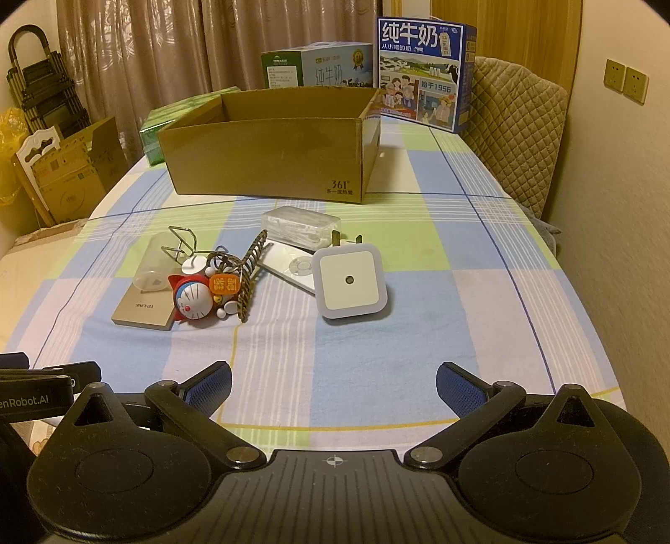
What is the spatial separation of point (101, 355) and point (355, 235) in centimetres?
34.0

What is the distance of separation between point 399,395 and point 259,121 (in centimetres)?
36.7

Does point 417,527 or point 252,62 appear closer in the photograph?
point 417,527

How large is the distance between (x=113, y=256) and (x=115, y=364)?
21.1 centimetres

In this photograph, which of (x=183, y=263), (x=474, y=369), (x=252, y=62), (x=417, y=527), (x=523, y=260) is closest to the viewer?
(x=417, y=527)

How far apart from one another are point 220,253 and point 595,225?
3.178ft

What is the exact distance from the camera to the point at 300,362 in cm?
26.8

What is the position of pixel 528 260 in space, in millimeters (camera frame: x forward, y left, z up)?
(344, -248, 38)

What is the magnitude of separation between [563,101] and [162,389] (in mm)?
1074

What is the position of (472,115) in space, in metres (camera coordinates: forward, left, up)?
(0.684, -0.369, 0.466)

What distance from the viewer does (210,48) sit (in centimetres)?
111.2

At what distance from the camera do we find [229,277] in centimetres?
29.3

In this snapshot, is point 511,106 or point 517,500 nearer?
point 517,500

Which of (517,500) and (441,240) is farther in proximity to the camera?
(441,240)

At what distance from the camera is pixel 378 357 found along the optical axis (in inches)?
10.56

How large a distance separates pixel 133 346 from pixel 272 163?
303 mm

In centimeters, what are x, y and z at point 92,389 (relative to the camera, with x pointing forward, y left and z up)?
(6.8, 7.0, -2.9)

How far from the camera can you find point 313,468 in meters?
0.054

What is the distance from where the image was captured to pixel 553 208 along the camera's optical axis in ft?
2.851

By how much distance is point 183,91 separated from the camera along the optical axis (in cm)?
133.4

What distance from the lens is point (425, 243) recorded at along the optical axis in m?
0.375

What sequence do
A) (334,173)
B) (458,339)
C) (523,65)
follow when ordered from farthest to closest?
(523,65) > (334,173) > (458,339)

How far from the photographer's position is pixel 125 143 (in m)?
1.484
